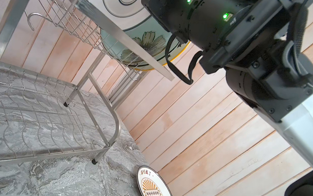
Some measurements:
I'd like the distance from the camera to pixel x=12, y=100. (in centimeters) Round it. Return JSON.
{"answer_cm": 40}
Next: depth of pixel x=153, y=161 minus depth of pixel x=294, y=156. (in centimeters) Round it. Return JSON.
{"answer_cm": 15}
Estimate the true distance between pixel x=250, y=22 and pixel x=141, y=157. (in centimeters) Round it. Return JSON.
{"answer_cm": 65}
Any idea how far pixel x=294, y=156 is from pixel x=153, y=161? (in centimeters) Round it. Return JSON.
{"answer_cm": 51}
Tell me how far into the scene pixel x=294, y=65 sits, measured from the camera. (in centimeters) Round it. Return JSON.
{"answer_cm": 18}
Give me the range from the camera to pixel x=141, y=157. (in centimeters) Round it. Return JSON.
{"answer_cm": 72}
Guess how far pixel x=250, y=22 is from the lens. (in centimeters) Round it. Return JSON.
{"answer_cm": 17}
